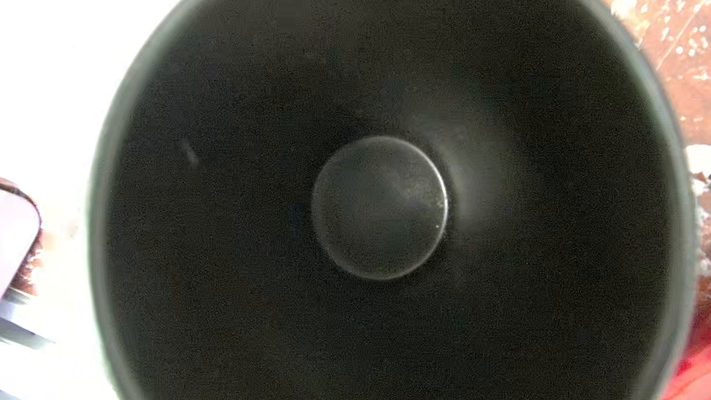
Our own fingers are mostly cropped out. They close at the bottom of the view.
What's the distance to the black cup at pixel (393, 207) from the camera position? 14 cm
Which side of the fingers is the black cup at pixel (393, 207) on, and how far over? Right by 1 cm
